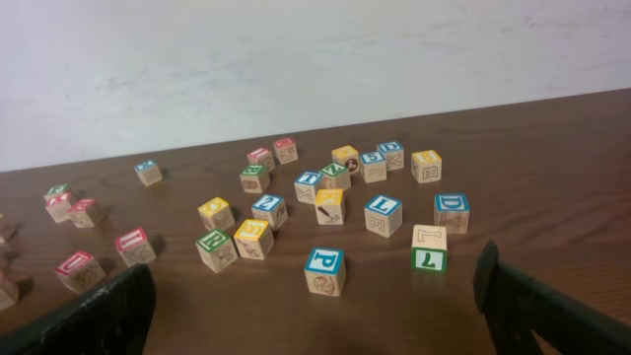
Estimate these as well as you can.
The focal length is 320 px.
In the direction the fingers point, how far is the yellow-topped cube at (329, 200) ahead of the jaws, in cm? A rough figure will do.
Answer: 25 cm
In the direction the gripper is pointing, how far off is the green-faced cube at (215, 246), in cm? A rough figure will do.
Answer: 20 cm
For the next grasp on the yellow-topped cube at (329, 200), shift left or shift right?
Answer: right
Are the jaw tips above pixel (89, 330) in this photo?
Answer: yes
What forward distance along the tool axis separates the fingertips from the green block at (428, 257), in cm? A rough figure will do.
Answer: 16 cm
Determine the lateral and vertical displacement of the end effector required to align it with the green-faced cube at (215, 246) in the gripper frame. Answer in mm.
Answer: left 101 mm; down 131 mm
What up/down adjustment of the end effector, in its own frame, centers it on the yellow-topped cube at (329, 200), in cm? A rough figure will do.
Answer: down 11 cm
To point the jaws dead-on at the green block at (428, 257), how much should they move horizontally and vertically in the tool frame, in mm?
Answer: right 104 mm; down 116 mm
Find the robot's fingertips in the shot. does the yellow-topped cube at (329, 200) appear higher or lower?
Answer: higher
